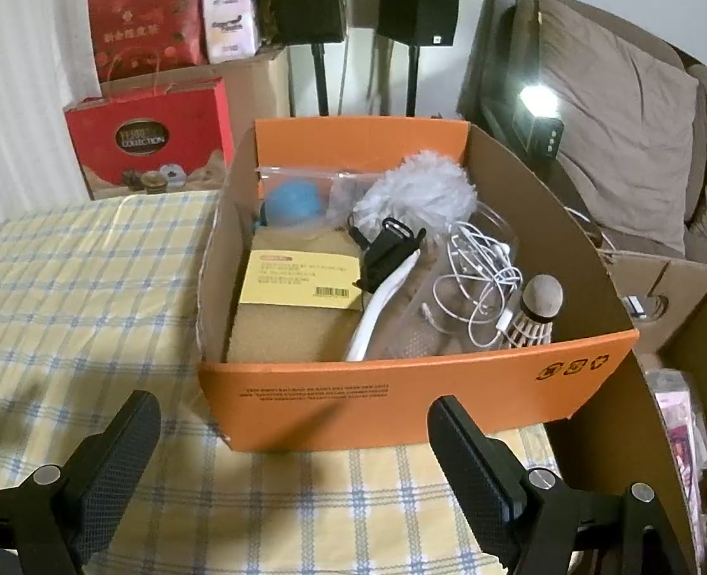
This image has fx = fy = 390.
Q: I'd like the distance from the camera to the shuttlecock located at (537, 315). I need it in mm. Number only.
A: 223
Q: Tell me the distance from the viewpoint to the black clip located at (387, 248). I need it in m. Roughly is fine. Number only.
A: 0.26
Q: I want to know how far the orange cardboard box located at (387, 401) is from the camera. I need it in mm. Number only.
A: 180
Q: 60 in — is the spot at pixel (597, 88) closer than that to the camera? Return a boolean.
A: true
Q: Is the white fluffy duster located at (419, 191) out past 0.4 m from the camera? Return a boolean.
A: false
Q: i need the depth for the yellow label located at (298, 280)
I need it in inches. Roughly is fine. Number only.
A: 9
